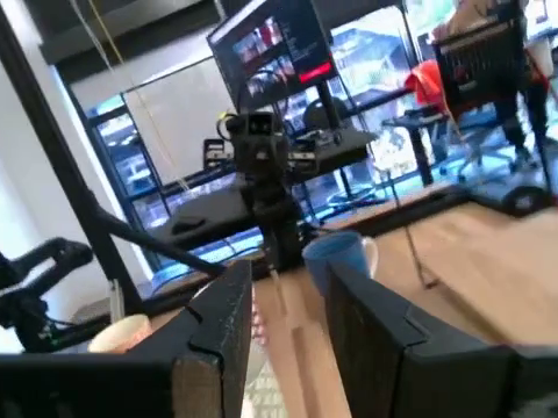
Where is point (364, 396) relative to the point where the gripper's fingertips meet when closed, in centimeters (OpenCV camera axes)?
(1.4, 1.9, -3.2)

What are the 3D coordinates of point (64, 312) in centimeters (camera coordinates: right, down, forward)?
(-226.9, 110.1, 381.8)

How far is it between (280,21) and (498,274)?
1.109 m

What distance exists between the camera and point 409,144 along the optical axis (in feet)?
11.939

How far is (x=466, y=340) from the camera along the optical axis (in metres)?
0.064

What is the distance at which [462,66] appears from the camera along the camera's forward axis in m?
2.119

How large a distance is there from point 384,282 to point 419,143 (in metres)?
3.159

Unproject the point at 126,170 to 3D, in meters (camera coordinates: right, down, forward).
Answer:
(-1.543, -0.392, 3.701)

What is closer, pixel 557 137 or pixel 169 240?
pixel 169 240

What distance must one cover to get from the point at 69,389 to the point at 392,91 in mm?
4131

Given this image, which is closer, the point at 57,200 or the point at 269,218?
the point at 269,218

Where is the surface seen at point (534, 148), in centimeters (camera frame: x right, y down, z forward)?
(213.6, -51.3, 331.0)

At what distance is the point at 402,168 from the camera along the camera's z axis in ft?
12.160

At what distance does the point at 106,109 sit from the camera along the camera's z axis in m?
3.548

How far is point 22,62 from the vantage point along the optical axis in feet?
2.145

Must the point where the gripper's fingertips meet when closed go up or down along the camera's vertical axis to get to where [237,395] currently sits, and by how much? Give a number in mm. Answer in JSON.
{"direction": "down", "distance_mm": 21}

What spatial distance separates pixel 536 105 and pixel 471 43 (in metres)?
1.032

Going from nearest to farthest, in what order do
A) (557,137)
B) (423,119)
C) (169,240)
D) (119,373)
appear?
1. (119,373)
2. (169,240)
3. (423,119)
4. (557,137)

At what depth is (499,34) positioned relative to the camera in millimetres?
2065

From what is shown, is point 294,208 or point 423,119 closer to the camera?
point 294,208

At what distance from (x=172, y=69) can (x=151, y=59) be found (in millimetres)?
215

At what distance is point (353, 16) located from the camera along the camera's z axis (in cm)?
367.4

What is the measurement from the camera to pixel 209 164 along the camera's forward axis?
60.5cm

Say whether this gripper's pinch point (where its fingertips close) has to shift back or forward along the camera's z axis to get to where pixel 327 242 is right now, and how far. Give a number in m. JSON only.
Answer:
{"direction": "forward", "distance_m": 0.459}

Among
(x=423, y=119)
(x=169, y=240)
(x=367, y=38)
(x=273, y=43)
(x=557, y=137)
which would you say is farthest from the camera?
(x=367, y=38)

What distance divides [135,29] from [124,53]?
24.1cm

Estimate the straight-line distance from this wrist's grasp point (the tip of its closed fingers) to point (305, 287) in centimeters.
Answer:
58.5
